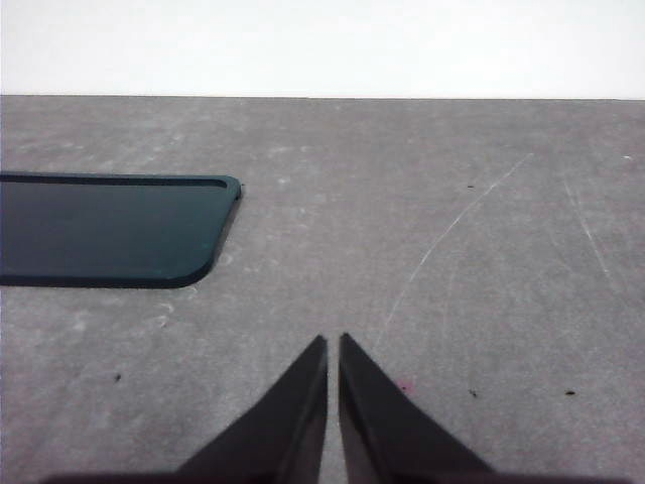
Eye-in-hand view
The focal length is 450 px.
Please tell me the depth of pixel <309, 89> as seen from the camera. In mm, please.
Depth: 665 mm.
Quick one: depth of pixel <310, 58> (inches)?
That's 25.3 in.
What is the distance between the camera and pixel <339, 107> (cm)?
Depth: 64.3 cm.
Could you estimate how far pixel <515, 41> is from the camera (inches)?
Maybe 24.6 in.
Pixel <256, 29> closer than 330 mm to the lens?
no
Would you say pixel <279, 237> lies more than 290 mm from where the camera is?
yes
